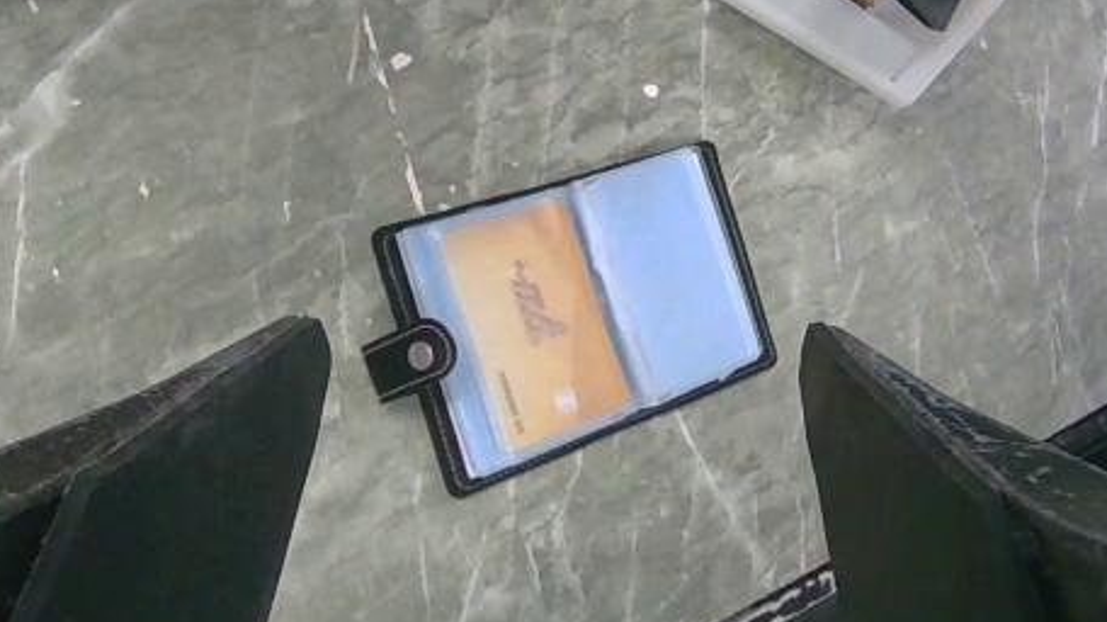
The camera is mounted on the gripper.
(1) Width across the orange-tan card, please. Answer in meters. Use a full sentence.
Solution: To fit around the orange-tan card, the fingers should spread 0.053 m.
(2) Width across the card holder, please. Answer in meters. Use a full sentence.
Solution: To fit around the card holder, the fingers should spread 0.099 m.
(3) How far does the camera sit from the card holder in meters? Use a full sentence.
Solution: In camera coordinates, the card holder has a depth of 0.374 m.
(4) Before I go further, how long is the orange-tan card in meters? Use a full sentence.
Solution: Lengthwise, the orange-tan card comes in at around 0.086 m.
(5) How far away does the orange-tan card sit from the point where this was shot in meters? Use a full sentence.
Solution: Seen from the camera, the orange-tan card lies at a depth of 0.368 m.
